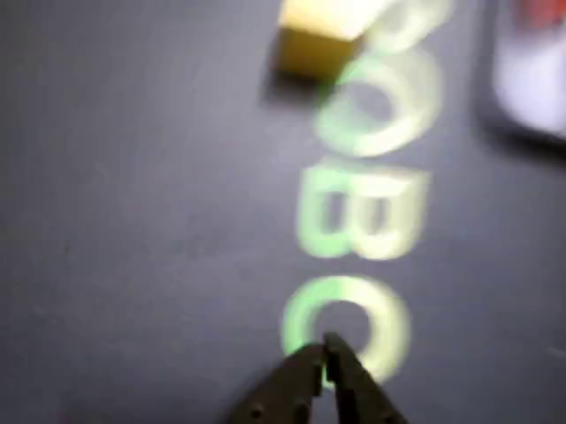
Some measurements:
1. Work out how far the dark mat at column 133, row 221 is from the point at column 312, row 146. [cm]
Around 6.8 centimetres
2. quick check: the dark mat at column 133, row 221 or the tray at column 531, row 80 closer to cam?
The dark mat
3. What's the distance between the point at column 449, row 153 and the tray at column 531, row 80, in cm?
Around 5.1 centimetres
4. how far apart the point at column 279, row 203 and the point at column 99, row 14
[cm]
Around 9.2 centimetres
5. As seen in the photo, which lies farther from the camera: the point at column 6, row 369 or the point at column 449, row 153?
The point at column 449, row 153
